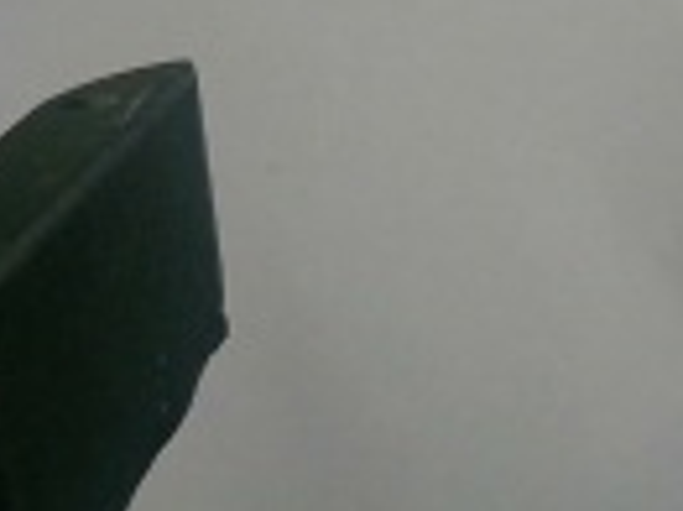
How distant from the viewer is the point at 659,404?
0.461ft

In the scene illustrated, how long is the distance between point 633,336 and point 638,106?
0.111 feet

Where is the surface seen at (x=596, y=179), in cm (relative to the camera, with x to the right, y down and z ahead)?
(3.6, -1.0, 15.6)

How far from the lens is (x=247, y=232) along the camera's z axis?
18.4 cm

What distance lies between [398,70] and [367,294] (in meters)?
0.04

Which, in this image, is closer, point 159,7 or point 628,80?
point 628,80

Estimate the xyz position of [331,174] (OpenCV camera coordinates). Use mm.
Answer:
(-1, -13, 180)

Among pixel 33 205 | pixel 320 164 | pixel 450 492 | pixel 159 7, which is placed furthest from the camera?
pixel 159 7

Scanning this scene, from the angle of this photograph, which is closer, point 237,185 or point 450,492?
point 450,492

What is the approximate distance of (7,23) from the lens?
9.11 inches

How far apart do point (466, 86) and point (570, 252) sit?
3.4 centimetres

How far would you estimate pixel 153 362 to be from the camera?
92 mm

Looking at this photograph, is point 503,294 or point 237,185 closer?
point 503,294

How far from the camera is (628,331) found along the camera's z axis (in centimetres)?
14.6

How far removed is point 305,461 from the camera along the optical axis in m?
0.17

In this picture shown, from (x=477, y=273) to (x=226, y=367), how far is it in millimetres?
41

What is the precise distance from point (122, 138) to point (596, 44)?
0.10 meters

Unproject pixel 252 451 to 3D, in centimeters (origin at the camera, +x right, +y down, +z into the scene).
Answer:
(-1.1, 2.7, 16.9)

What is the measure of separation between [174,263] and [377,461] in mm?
71

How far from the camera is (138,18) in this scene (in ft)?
0.70

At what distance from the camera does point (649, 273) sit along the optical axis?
14.7 cm

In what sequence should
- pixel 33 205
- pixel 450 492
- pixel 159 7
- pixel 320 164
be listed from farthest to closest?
pixel 159 7 > pixel 320 164 > pixel 450 492 > pixel 33 205

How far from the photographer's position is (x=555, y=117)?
163 millimetres
